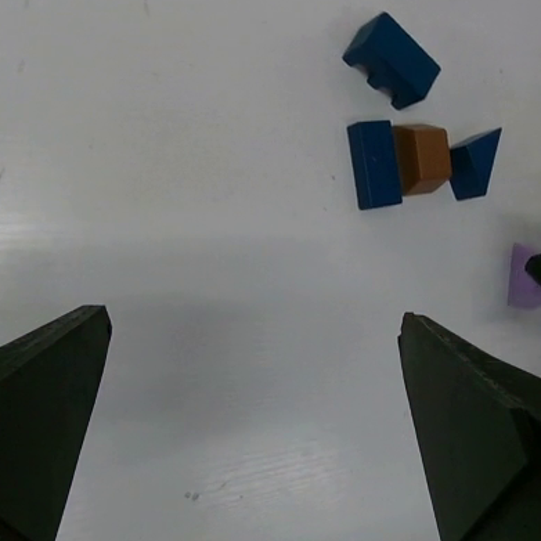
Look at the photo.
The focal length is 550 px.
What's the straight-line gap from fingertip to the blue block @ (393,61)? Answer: I'd put it at 274 mm.
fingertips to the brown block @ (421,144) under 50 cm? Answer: Yes.
